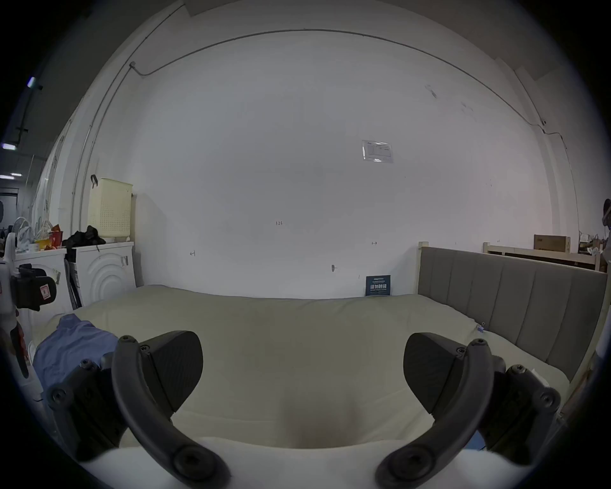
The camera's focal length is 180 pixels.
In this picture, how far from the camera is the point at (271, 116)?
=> Somewhere near 106.2 cm.
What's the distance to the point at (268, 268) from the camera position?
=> Approximately 111.8 cm.
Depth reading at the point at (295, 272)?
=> 111.9 cm.
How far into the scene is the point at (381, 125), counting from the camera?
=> Its depth is about 106.3 cm.
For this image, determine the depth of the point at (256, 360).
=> I'd estimate 46.7 cm.
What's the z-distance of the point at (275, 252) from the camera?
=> That's 111.3 cm.
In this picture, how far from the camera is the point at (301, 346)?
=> It's about 55.7 cm away.
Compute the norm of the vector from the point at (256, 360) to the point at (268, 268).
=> Straight line: 68.7 cm.
